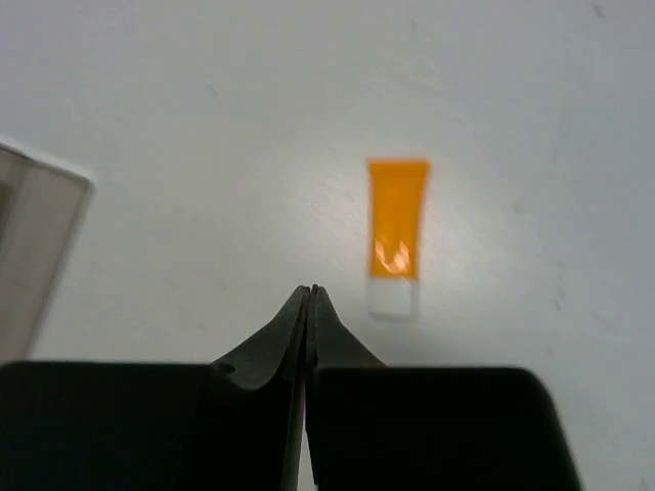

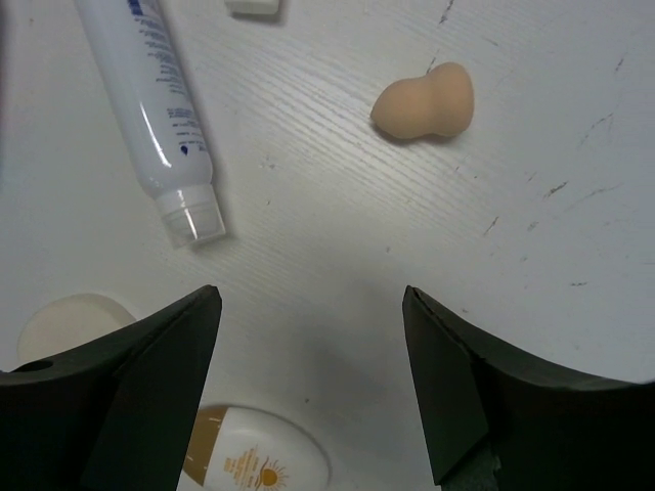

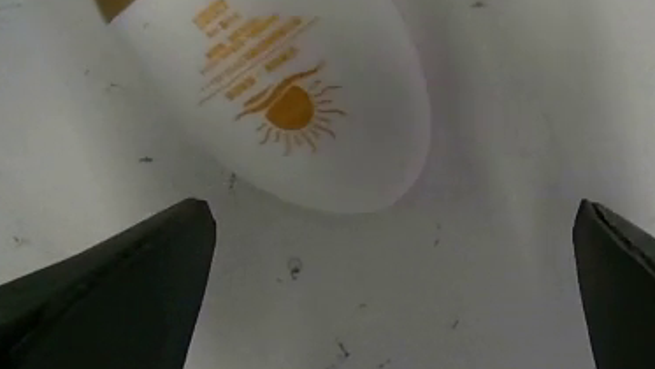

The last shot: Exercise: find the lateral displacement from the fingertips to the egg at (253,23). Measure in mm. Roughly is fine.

30 left

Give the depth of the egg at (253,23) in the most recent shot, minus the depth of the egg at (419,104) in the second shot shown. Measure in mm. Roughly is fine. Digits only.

-65

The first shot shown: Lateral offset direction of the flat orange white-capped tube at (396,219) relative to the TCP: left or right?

right

